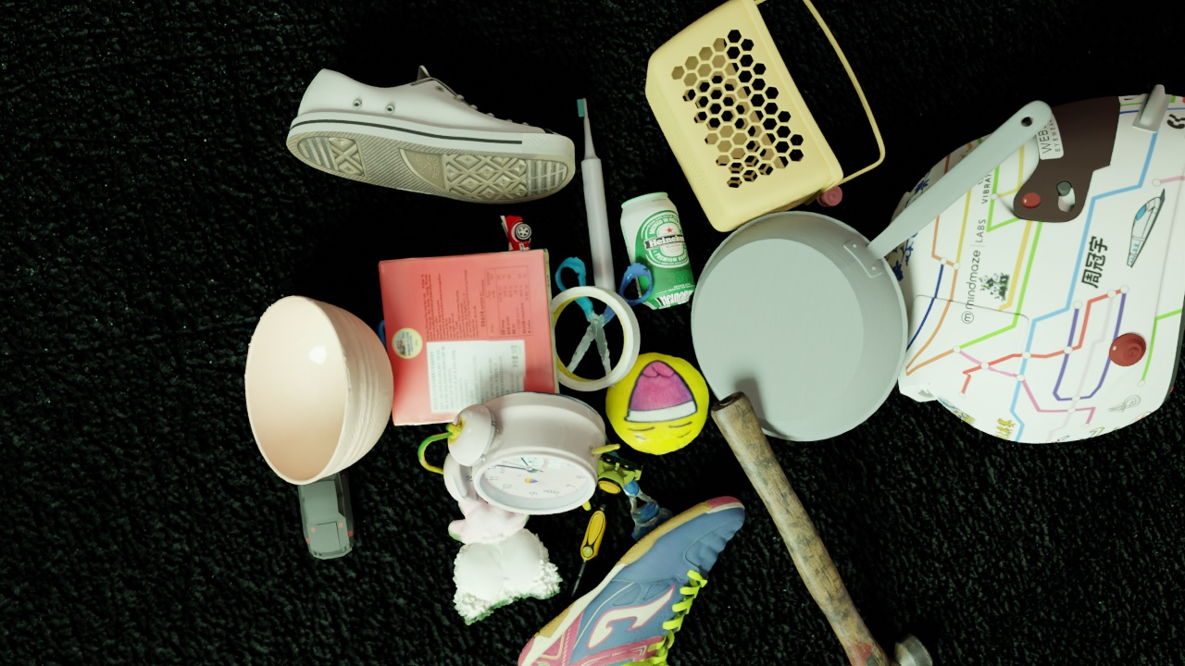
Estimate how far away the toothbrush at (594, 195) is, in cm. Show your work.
Opposite edges: (583, 99), (605, 289)
True size across the line of sight ≈ 18.0 cm
Apparent size = √((605 − 583)² + (289 − 99)²) = 191 px
Focal length ≈ 850 px
Depth = focal length × true size ÷ apparent size = 850 × 18.0 ÷ 191 = 80.1 cm
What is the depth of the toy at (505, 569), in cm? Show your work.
Opposite edges: (469, 500), (469, 625)
True size across the line of sight ≈ 11.0 cm
Apparent size = 625 − 500 = 125 px
Depth = focal length × true size ÷ apparent size = 850 × 11.0 ÷ 125 = 74.8 cm
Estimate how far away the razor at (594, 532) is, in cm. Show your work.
Opposite edges: (606, 451), (575, 596)
True size across the line of sight ≈ 13.4 cm
Apparent size = √((606 − 575)² + (596 − 451)²) = 148 px
Depth = focal length × true size ÷ apparent size = 850 × 13.4 ÷ 148 = 77.0 cm
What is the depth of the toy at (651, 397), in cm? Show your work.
Opposite edges: (606, 403), (709, 403)
True size across the line of sight ≈ 9.4 cm
Apparent size = 709 − 606 = 103 px
Depth = focal length × true size ÷ apparent size = 850 × 9.4 ÷ 103 = 77.6 cm
